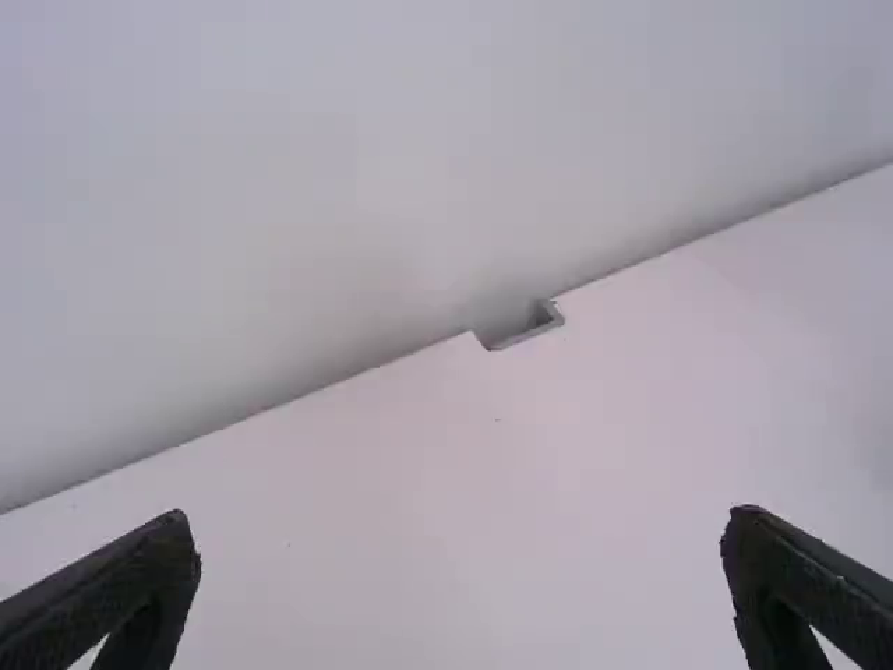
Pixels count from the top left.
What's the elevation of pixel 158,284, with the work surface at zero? 11.0 centimetres
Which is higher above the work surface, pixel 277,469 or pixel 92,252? Pixel 92,252
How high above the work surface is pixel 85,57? 23.3 centimetres
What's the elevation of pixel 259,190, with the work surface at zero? 14.6 centimetres
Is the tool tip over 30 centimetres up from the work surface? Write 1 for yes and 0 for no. 0
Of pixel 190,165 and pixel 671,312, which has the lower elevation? Pixel 671,312
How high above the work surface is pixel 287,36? 22.0 centimetres
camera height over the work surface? 28.7 centimetres
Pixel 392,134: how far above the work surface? 15.5 centimetres
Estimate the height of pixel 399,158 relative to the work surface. 13.9 centimetres
